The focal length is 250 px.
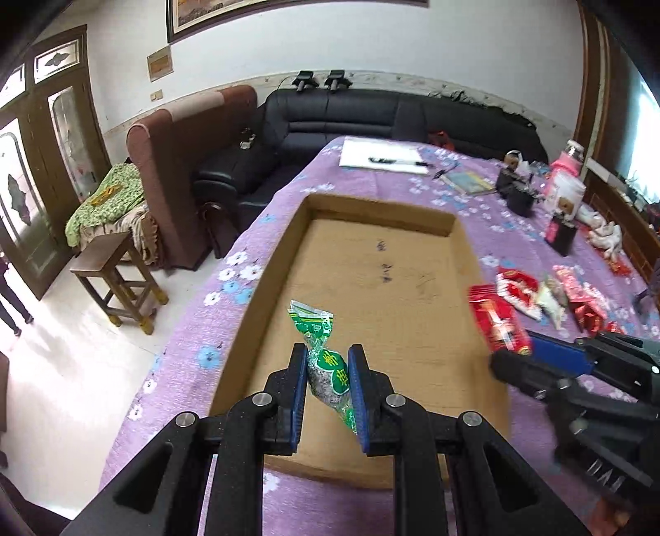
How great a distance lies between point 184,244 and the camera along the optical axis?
48.16 inches

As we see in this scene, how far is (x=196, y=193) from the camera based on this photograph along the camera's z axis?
115.8cm

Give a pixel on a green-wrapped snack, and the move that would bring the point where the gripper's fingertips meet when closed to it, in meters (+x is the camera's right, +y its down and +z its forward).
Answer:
(325, 363), offset (0.000, 0.000, -0.022)

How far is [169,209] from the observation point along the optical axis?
3.395 feet

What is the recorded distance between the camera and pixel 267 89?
1354mm

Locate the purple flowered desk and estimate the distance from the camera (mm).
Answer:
(487, 215), 367 mm

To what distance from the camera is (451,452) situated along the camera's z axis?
2.40 inches

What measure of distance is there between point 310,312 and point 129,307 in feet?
4.081

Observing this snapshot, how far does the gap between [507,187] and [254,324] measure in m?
0.530

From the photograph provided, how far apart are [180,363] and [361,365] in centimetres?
18.0

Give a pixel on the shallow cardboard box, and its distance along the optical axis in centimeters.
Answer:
(461,247), 26.7 centimeters

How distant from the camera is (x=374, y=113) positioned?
1168 mm

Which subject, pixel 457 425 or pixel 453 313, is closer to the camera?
pixel 457 425

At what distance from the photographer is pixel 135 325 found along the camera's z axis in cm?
111.3

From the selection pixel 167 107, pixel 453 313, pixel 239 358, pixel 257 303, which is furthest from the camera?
pixel 167 107

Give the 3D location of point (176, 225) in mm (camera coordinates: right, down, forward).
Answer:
(-772, -304, 1117)

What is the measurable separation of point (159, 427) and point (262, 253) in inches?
8.51

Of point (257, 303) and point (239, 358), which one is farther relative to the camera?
point (257, 303)

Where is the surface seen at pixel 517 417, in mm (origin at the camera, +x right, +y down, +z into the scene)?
(171, 120, 154)

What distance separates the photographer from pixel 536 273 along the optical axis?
269mm
